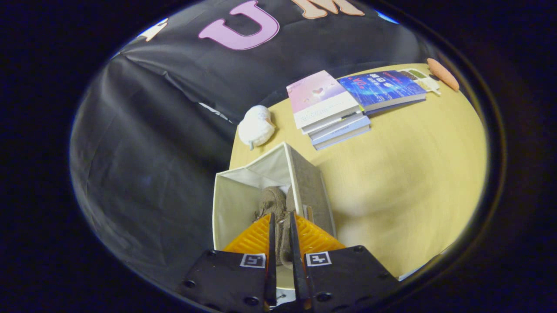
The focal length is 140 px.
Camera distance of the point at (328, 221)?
approx. 10.4 in
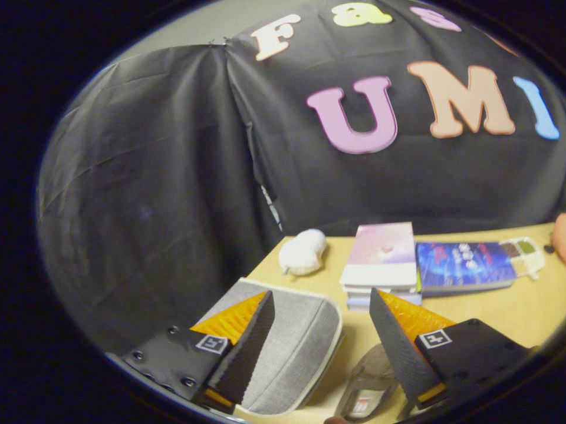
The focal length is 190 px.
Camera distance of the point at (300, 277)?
approx. 22.3 in
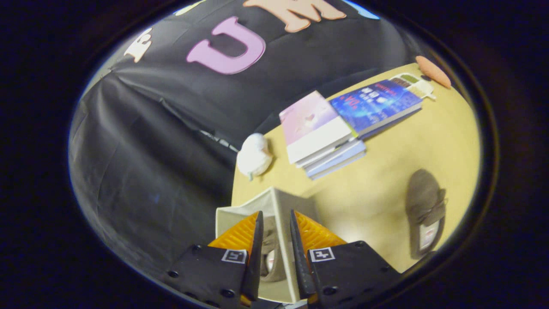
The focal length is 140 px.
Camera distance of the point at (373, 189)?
approx. 10.6 in
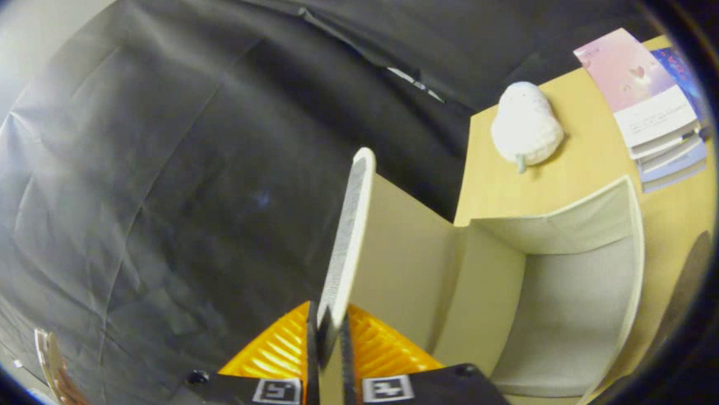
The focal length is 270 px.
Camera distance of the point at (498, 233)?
approx. 12.2 in
